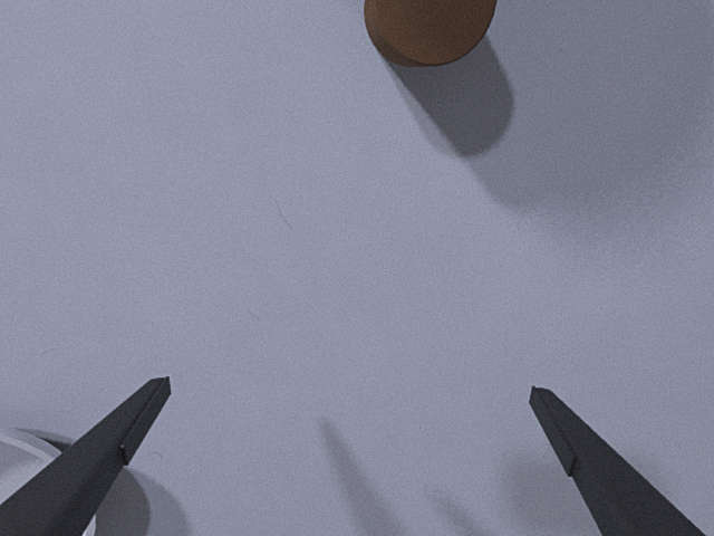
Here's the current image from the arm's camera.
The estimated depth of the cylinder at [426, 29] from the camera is 112 millimetres.
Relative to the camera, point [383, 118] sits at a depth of 146 millimetres.
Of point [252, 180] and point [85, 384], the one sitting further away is point [85, 384].
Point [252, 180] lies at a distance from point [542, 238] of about 100 millimetres.
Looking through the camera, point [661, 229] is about 166 millimetres away.
